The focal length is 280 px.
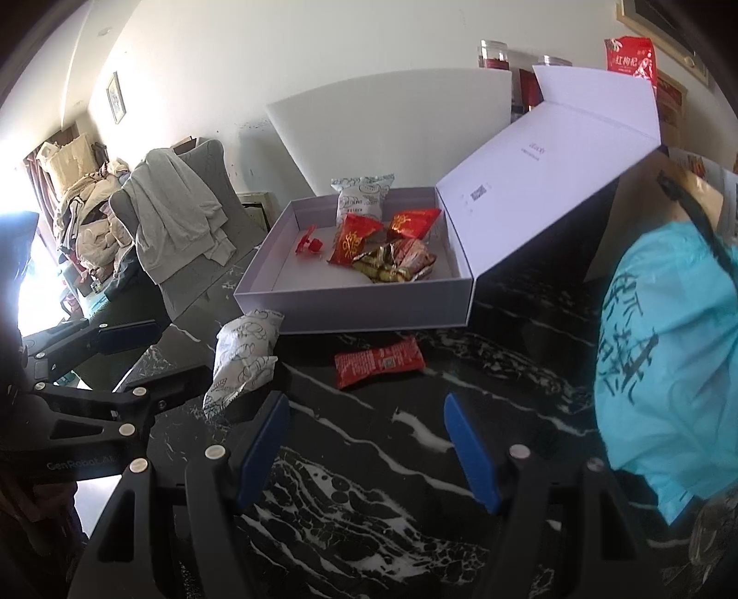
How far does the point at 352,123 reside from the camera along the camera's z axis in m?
0.349

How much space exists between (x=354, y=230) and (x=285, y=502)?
30.4 centimetres

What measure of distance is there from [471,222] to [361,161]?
0.802 ft

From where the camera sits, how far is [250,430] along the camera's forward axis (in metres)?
0.084

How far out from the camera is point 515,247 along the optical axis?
0.648 feet

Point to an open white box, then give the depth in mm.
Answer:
[349, 311], 257 mm

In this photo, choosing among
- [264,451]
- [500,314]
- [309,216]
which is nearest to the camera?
[264,451]

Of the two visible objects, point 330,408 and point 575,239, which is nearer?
point 330,408

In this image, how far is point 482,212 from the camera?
0.252 m

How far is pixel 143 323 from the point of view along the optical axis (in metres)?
0.159

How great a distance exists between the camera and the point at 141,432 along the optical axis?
79 mm

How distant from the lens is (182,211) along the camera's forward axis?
721 mm

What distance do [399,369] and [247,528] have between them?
182 mm

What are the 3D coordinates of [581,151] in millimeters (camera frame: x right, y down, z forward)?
(197, -154, 168)

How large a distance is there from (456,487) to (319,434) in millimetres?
112

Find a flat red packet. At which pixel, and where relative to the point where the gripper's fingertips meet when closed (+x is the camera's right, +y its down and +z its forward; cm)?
(381, 361), offset (1.2, 0.0, 11.3)

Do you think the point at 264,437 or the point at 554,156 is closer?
the point at 264,437

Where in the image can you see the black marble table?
(369, 506)

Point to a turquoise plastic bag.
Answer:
[669, 368]

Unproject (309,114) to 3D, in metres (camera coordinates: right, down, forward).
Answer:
(-0.083, -0.297, 0.327)

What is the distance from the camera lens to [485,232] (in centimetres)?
23.6
